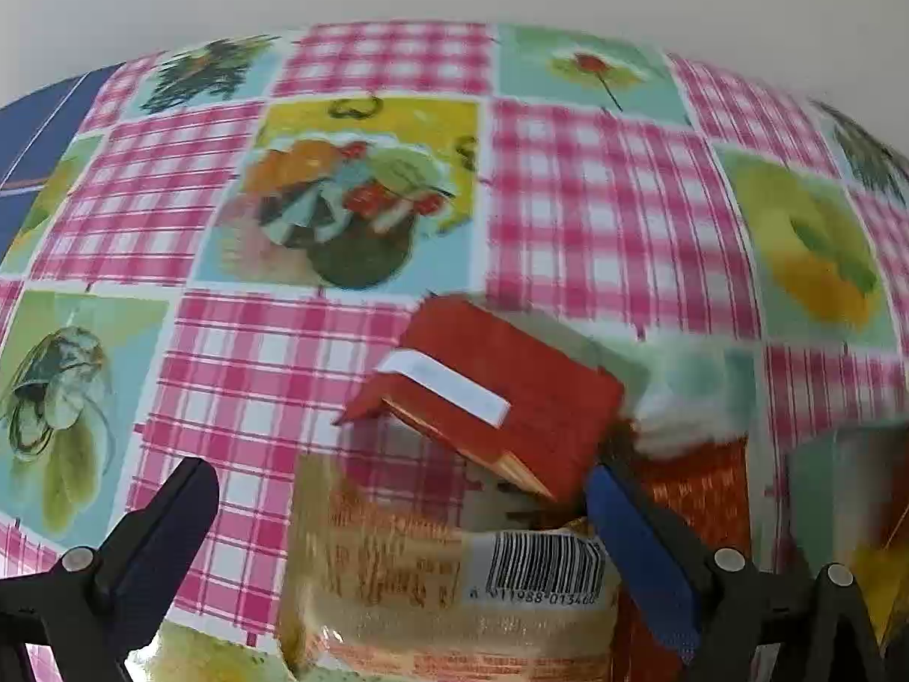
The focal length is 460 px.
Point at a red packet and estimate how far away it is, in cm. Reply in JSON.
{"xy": [466, 379], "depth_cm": 13.0}
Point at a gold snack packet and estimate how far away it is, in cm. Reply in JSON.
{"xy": [387, 591], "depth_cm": 9.5}
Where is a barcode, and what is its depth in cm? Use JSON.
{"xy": [528, 564], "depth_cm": 9.8}
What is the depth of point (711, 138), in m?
0.195
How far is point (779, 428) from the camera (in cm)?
13.5
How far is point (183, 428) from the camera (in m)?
0.156
